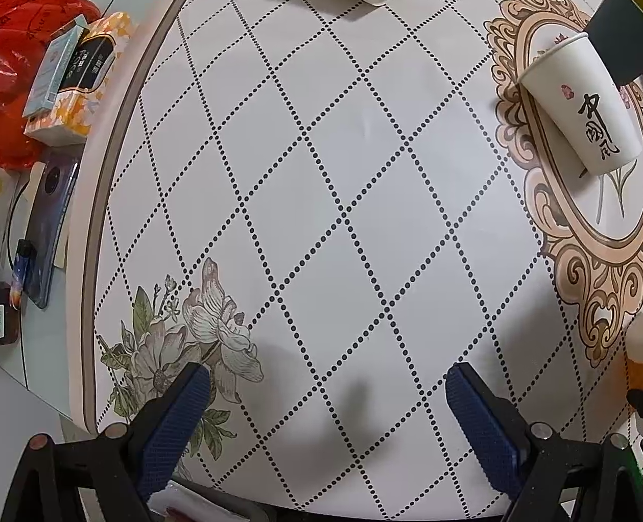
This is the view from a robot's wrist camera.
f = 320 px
| the tabletop at <324, 184> camera depth | 0.196 metres |
| larger camera distance the spot at <480, 392> or the spot at <124, 219> | The spot at <124, 219> |
| straight-line distance the tabletop at <324, 184> to the spot at <548, 309> | 0.174 metres |
| closest between the spot at <503, 170> and the spot at <266, 48> | The spot at <503, 170> |
| the spot at <548, 309> distance from viewpoint | 0.169 metres |
